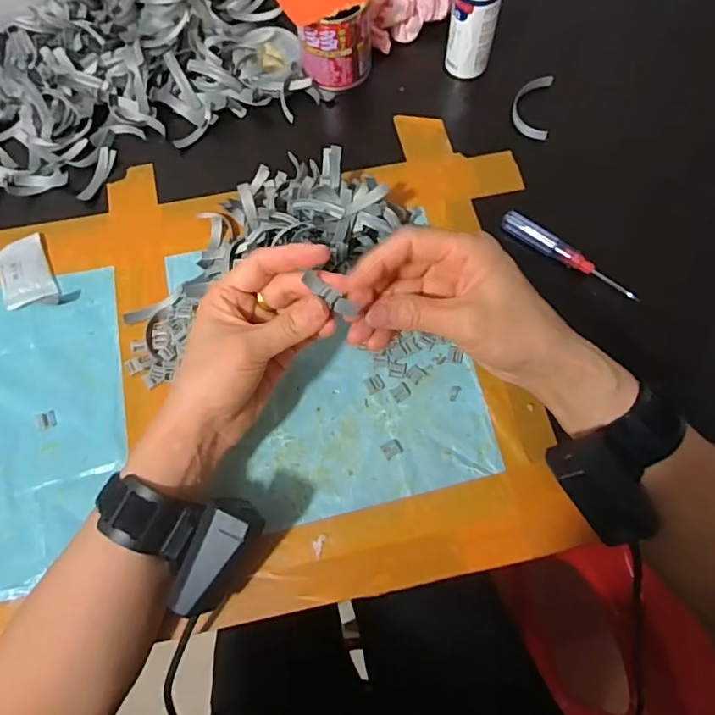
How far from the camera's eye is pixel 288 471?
0.384 meters

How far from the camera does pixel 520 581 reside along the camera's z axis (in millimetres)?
904

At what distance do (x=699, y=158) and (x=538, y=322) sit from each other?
21.12 inches

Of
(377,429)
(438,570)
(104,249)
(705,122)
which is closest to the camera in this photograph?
(438,570)

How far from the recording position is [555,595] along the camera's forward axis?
2.876ft

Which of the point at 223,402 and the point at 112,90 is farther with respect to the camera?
the point at 112,90

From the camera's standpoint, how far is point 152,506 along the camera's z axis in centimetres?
31.6

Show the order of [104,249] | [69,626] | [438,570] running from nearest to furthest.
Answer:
[69,626]
[438,570]
[104,249]

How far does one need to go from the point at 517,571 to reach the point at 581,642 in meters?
0.135

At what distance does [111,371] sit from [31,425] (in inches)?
2.67

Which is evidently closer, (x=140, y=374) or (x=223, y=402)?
(x=223, y=402)

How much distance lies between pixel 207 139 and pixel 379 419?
310 millimetres

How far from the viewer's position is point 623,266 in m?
0.773

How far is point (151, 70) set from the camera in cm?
49.5

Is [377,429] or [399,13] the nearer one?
[377,429]

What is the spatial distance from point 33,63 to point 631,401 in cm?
60.2

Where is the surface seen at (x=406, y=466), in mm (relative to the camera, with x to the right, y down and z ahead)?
(35, 78, 384)

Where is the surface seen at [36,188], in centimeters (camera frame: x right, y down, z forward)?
(-28.5, -15.0, 47.8)

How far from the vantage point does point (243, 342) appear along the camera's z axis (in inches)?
12.42

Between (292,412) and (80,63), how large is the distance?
1.309 ft

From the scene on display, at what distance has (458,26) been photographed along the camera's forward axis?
466mm

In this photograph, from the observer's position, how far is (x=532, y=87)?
49.4 cm

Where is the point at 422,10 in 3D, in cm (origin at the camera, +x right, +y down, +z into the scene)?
(6.1, -32.8, 50.9)
